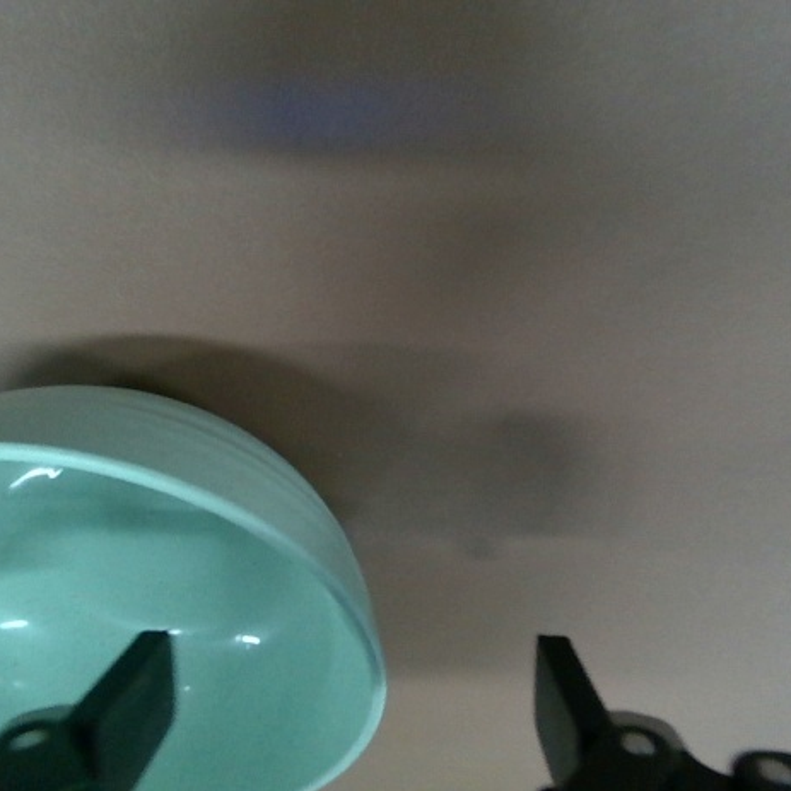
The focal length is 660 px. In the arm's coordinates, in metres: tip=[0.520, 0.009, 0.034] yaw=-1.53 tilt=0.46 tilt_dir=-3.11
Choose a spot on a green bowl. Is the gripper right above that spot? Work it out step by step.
Green bowl: at (41, 525)
Spot straight below the gripper: (360, 653)
Gap right in the image ~ -0.091 m
Gap up in the image ~ 0.012 m
Image right, in the arm's axes = (cos(yaw), sin(yaw)) = (cos(-1.53), sin(-1.53)) = (0.041, -0.999)
Image up, in the arm's axes = (-sin(yaw), cos(yaw)) = (0.999, 0.041)
Move = gap right * image right + gap up * image up = -0.091 * (0.041, -0.999) + 0.012 * (0.999, 0.041) = (0.008, 0.091) m
New position = tip + move = (0.520, 0.009) + (0.008, 0.091) = (0.528, 0.100) m
Distance to move = sqrt(0.008**2 + 0.091**2) = 0.091 m
Lined up (within 0.02 m)? 0.091 >= 0.02, so no
